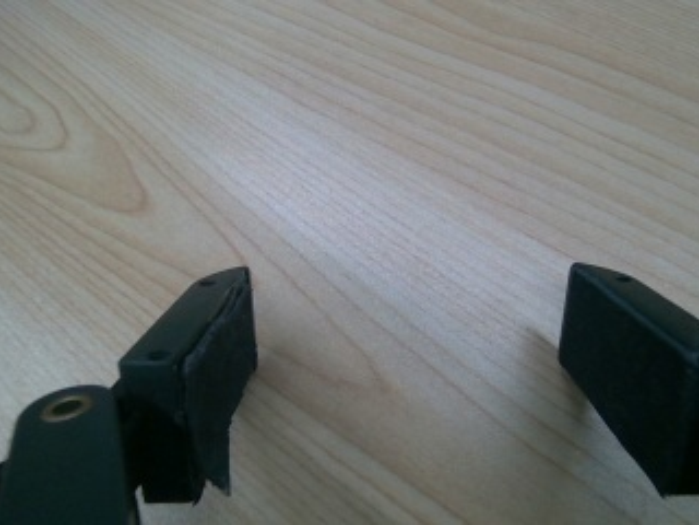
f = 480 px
### From the camera, how far is the spot at (689, 117)? I need it in inches. Number only.
5.5

### The spot at (525, 125) vs the spot at (153, 388): is the first one farther from the camera?
yes

### Find the depth of the spot at (140, 197). I need it in inches. Number only.
5.2

### What's the camera's distance to the spot at (588, 359)? I need it in inches. Number only.
3.2

### Find the distance between the spot at (588, 191) and the camera. I need it in inches. Number only.
5.1

### Taking depth into account, what's the distance between the spot at (140, 197) and the spot at (525, 125)? I need it in inches. Number only.
4.5

